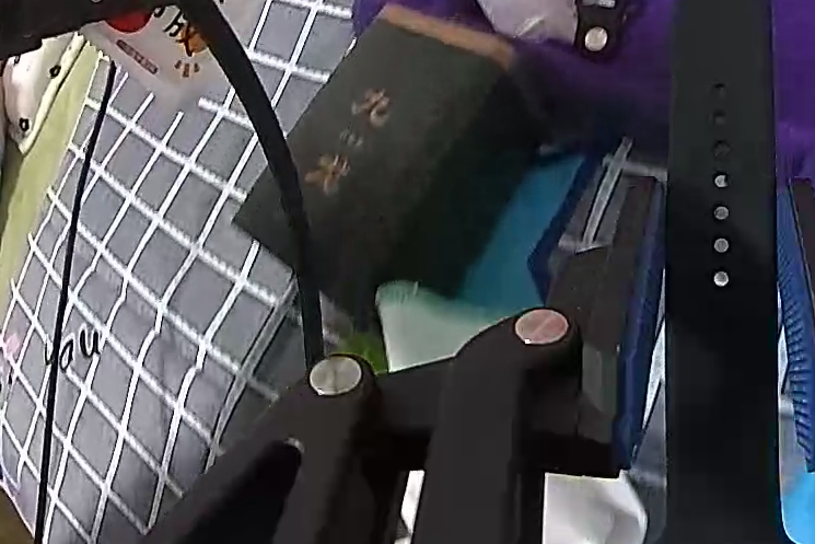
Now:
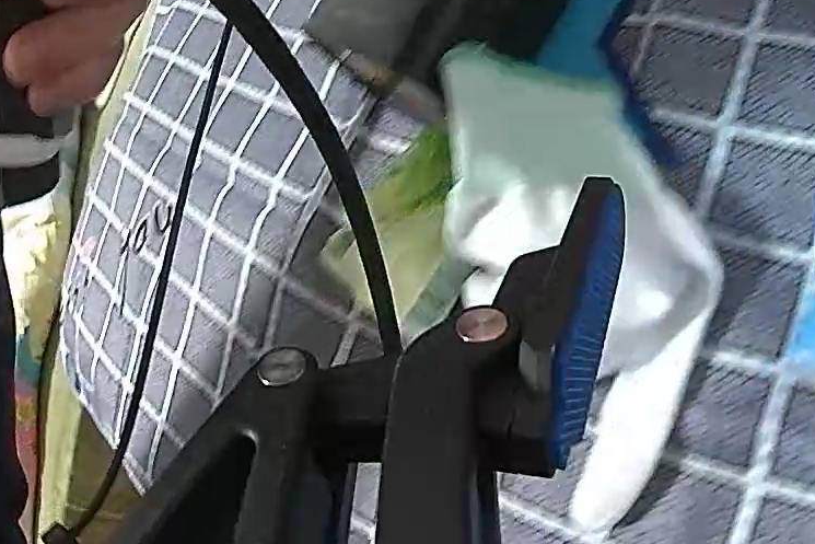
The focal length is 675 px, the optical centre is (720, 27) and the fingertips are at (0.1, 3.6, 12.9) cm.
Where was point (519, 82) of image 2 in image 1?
[450, 322]
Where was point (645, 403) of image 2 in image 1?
out of view
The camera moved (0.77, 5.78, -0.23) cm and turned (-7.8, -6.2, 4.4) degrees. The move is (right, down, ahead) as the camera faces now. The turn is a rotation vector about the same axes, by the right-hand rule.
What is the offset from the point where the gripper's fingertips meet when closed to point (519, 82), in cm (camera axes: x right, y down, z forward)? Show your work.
Match in image 1: (450, 322)
Lens distortion: too large to triangulate
Depth by eye ≈ 21.9 cm
Right of the camera ≈ -6.8 cm
Down from the camera ≈ 1.8 cm
Offset = (right, down, depth) - fingertips = (-6.8, 1.8, 21.9) - (0.1, 3.6, 12.9) = (-6.9, -1.8, 9.0) cm
Between the fingers? no
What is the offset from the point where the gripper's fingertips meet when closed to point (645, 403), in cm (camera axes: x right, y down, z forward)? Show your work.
Match in image 1: out of view, so can't triangulate
Depth by eye ≈ 18.2 cm
Right of the camera ≈ -2.3 cm
Down from the camera ≈ 11.4 cm
Offset = (right, down, depth) - fingertips = (-2.3, 11.4, 18.2) - (0.1, 3.6, 12.9) = (-2.4, 7.8, 5.3) cm
Between the fingers? no
